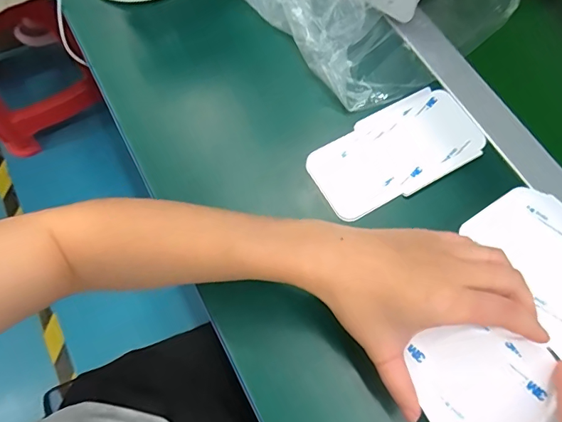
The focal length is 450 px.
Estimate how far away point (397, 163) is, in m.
0.412
